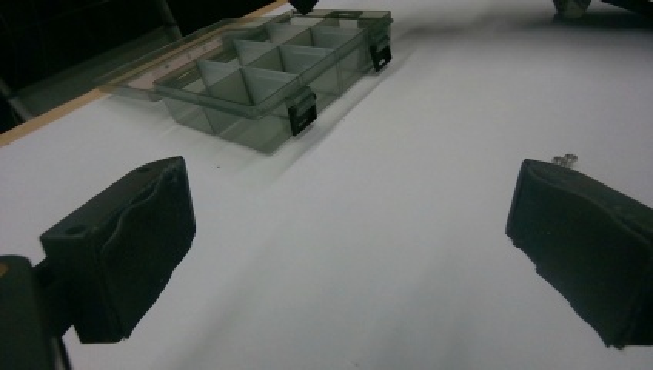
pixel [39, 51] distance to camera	134.2 centimeters
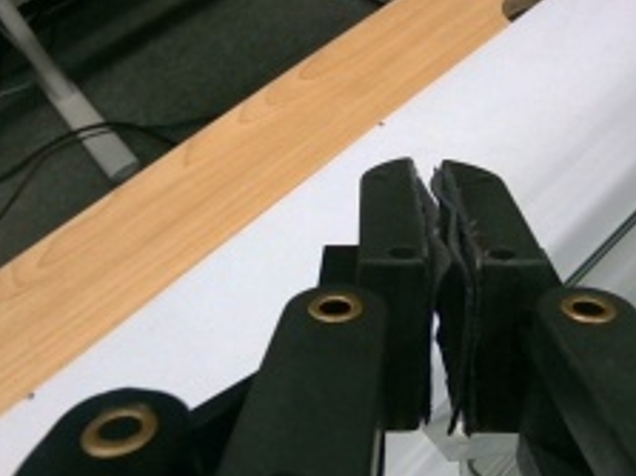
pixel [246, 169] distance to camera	34.8 centimeters
